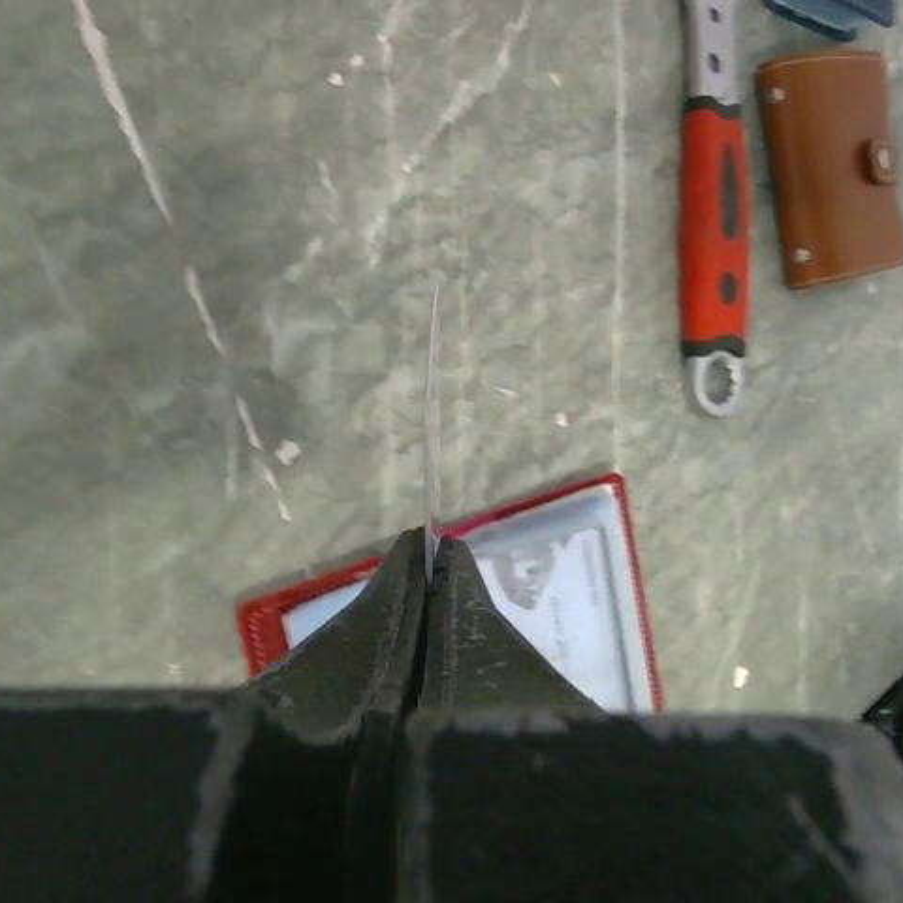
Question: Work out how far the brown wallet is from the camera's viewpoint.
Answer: About 36.9 centimetres

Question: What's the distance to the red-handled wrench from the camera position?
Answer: About 33.9 centimetres

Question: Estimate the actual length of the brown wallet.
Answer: About 10.3 centimetres

